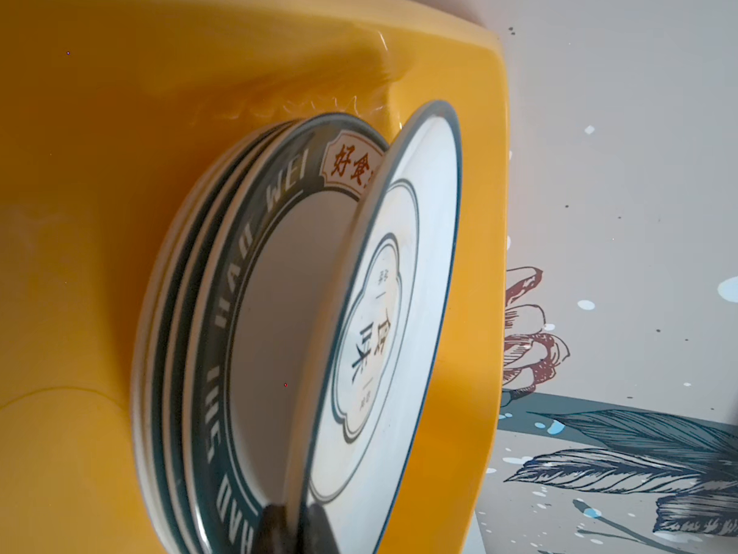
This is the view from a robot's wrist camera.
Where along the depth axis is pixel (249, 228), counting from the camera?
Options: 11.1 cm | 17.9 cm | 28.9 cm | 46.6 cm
11.1 cm
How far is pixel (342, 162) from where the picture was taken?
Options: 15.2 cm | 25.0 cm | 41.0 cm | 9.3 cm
15.2 cm
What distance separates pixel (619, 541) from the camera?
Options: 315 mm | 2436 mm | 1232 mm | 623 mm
623 mm
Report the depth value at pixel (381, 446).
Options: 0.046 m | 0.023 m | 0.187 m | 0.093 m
0.187 m
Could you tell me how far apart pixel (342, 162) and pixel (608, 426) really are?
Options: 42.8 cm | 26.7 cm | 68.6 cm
42.8 cm
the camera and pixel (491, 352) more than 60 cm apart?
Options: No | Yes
No
